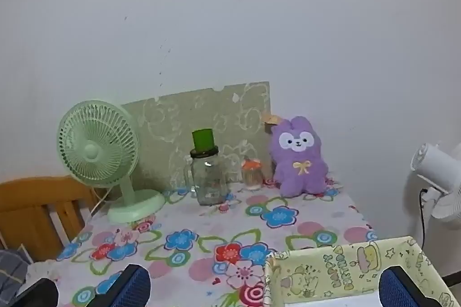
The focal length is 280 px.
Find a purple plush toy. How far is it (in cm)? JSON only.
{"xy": [301, 171], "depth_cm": 67.1}
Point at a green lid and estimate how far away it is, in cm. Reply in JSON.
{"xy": [204, 143], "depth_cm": 64.6}
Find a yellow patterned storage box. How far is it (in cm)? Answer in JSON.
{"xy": [329, 271], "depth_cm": 33.3}
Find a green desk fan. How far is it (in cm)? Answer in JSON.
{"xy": [96, 132], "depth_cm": 51.6}
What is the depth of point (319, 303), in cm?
35.0
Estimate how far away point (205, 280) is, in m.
0.44
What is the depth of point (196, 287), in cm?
42.2
